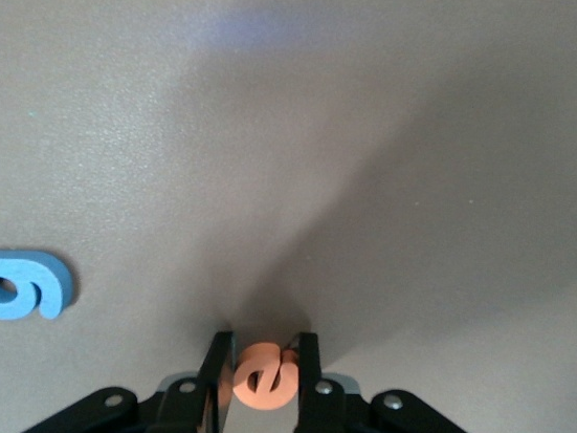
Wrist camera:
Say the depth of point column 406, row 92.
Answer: About 13.5 centimetres.
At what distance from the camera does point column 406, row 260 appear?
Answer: About 15.2 centimetres.
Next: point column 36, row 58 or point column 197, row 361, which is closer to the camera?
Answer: Point column 36, row 58.
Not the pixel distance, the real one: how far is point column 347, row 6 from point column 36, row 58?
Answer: About 10.1 centimetres.
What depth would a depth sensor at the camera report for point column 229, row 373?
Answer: About 15.1 centimetres.
